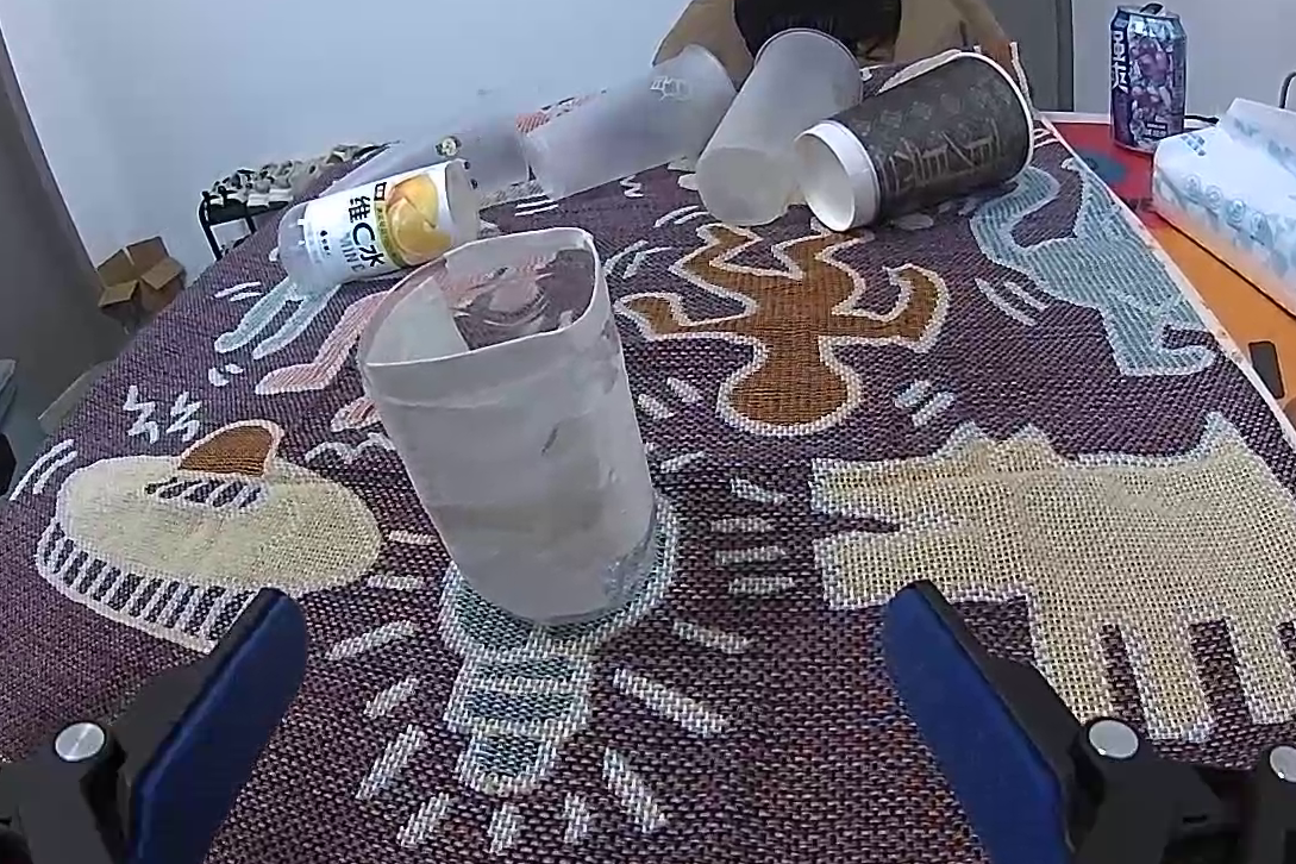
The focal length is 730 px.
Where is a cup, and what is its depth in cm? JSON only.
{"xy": [489, 361], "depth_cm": 16.3}
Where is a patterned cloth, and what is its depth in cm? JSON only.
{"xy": [662, 850], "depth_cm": 15.5}
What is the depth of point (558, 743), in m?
0.188
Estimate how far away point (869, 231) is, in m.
0.396
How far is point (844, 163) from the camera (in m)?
0.362
